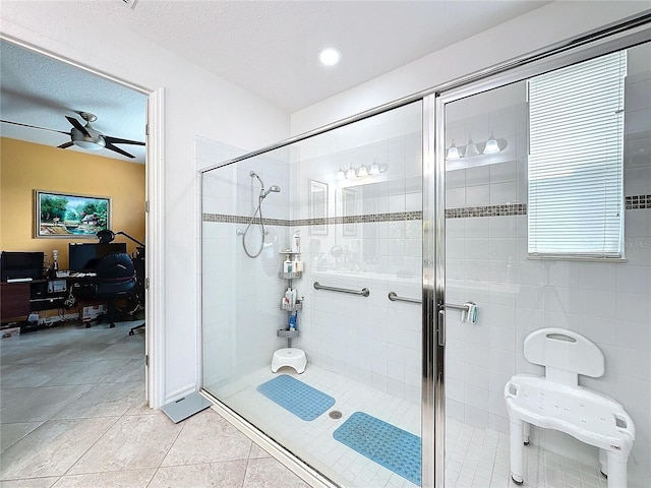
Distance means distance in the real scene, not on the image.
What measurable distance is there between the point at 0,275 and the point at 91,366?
211 cm

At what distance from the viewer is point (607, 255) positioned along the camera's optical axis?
4.41 ft

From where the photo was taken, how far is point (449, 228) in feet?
5.63

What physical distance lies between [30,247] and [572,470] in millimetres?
5808

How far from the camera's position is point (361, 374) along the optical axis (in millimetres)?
2139

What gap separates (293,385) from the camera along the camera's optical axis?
2156mm

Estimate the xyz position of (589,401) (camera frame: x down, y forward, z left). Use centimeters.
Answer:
(76, 134, -128)

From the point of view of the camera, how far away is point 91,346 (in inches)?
119

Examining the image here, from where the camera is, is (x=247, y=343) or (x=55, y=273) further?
(x=55, y=273)

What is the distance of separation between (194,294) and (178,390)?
694 mm

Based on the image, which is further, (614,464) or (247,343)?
(247,343)

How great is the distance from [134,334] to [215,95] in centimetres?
297

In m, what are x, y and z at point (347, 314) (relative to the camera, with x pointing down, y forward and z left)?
(0.57, 2.25, -0.18)

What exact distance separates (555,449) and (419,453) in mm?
736

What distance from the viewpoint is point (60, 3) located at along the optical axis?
151cm

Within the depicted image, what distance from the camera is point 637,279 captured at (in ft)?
4.24

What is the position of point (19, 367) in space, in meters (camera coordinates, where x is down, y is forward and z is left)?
(1.11, 2.48, 2.73)

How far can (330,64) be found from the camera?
2.09 meters

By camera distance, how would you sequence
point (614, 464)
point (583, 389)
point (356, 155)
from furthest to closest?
point (356, 155) → point (583, 389) → point (614, 464)

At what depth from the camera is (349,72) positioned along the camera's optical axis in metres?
2.19

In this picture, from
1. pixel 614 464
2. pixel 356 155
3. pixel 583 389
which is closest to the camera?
pixel 614 464

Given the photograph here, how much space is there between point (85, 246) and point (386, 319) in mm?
4455

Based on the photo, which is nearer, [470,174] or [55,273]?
[470,174]
